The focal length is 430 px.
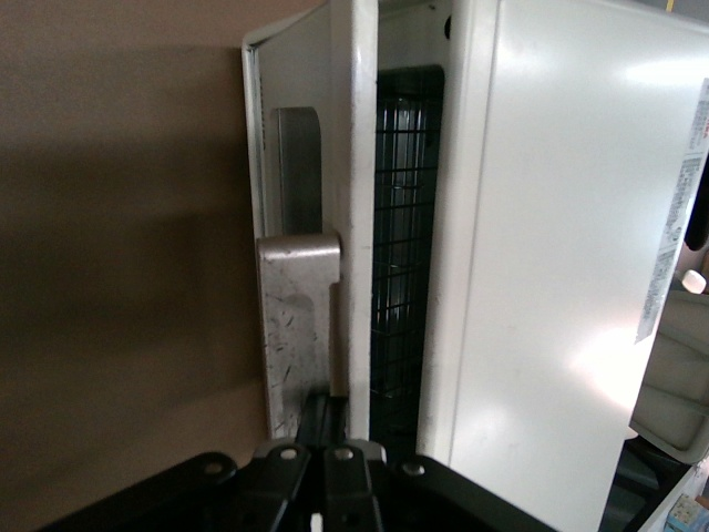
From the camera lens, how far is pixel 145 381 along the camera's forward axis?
1.002ft

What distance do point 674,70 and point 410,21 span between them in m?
0.136

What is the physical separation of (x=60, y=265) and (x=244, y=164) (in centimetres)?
13.0

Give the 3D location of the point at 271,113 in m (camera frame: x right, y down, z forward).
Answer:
(-0.046, -0.081, 0.226)

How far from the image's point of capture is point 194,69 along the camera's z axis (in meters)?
0.266

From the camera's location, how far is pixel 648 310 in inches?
10.15

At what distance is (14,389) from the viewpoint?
260 millimetres

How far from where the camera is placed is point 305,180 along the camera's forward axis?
0.766 ft

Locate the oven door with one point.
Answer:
(316, 143)

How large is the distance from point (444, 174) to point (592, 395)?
18.6 centimetres

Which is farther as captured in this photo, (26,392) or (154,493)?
(26,392)

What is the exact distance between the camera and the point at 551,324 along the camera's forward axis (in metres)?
0.193

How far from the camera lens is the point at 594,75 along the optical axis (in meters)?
0.157

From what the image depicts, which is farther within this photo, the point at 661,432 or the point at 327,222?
the point at 661,432

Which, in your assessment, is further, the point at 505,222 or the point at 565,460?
the point at 565,460

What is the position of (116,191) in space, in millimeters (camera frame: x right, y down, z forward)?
(-149, -46, 261)

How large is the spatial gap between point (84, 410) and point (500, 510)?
0.299m

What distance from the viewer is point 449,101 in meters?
0.128
